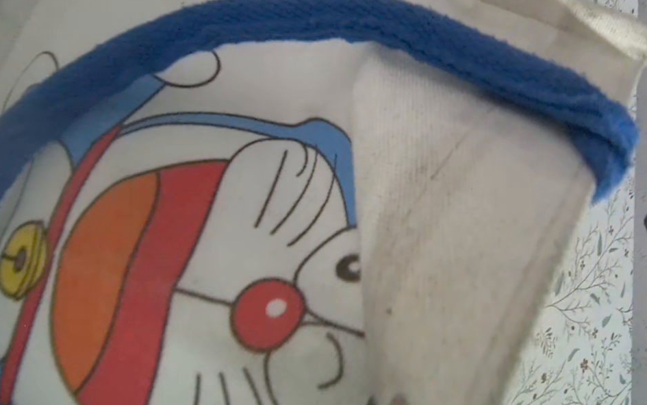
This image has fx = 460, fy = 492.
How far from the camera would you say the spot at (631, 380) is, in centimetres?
about 75.0 centimetres
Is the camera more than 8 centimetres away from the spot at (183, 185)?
yes
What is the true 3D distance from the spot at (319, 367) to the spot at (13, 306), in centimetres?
about 10.2 centimetres
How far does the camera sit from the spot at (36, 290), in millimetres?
about 167 millimetres
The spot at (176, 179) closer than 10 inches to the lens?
yes
